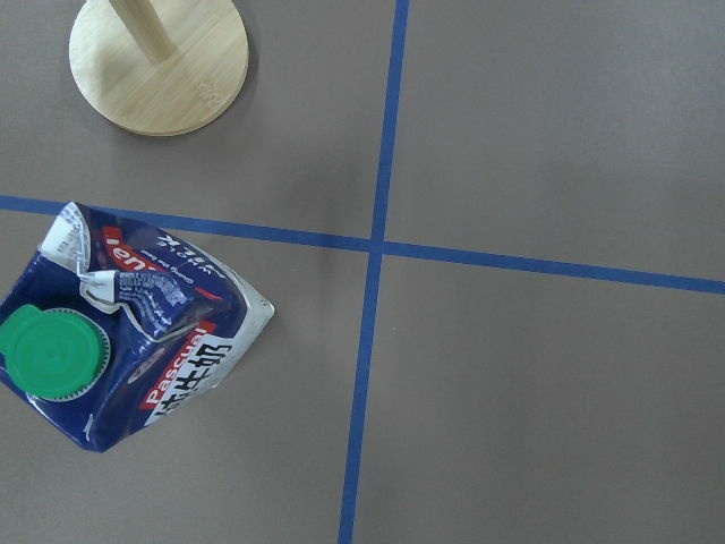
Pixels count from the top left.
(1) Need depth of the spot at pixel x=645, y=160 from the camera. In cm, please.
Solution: ~41.4cm
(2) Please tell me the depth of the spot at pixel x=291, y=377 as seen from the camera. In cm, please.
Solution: ~38.1cm
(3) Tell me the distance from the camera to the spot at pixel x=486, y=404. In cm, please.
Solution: ~39.0cm
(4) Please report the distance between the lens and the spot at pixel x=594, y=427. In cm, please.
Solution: ~39.4cm
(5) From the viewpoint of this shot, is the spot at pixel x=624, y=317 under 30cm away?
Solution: No
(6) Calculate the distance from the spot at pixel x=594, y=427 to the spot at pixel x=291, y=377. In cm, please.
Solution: ~22.9cm
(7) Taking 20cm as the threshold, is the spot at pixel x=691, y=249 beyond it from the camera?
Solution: Yes
